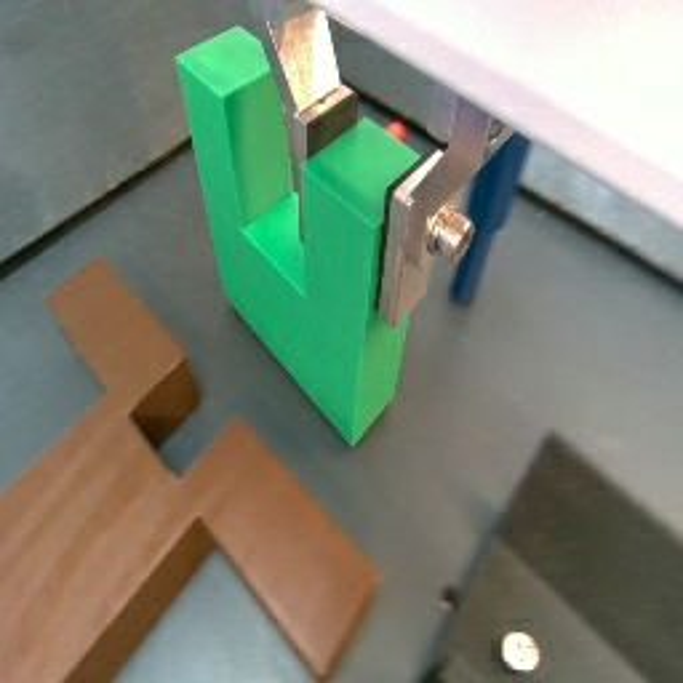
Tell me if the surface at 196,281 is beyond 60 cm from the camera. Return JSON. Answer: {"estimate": false}
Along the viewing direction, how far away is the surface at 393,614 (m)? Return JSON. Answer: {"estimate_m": 0.165}
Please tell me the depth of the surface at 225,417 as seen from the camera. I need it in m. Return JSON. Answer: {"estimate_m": 0.205}
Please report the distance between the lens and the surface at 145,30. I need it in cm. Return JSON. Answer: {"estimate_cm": 28.5}
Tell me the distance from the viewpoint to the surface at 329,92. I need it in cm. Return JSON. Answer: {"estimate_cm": 13.8}
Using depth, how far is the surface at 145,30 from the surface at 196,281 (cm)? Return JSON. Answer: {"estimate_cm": 14.8}
